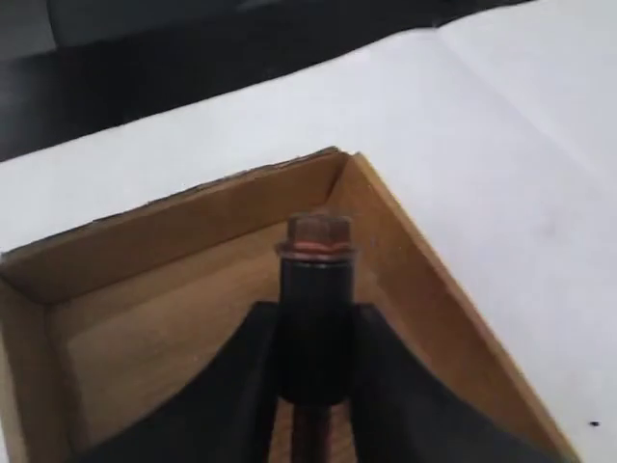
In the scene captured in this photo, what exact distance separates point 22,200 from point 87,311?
68 mm

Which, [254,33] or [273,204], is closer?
[273,204]

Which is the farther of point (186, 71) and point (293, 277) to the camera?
point (186, 71)

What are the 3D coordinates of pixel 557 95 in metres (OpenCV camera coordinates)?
(0.170, -0.079, 0.329)

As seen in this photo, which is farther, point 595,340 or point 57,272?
point 595,340

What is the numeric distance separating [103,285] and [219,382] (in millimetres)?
144

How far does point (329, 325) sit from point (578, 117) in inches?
11.49

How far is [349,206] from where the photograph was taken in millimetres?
229

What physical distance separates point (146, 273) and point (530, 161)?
8.98 inches

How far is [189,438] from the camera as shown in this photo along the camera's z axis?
63 mm

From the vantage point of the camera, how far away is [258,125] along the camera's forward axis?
27.3 centimetres

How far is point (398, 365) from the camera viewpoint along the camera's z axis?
3.41 inches

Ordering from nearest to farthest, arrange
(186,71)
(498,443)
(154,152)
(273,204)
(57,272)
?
1. (498,443)
2. (57,272)
3. (273,204)
4. (154,152)
5. (186,71)

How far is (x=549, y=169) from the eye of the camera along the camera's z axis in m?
0.289

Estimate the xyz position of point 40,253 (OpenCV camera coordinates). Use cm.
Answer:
(-9.7, 1.5, 17.4)

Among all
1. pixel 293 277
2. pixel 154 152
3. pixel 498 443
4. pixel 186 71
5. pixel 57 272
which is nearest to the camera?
pixel 498 443

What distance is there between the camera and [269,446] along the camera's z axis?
0.346 ft

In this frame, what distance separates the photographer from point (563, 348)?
22.6cm

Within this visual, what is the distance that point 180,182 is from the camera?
0.245 metres

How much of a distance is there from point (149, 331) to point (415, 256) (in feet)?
0.378

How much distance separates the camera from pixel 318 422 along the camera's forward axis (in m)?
0.108

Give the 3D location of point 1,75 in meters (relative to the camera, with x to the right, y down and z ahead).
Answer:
(-0.171, -0.075, 0.267)

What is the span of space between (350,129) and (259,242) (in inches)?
3.75
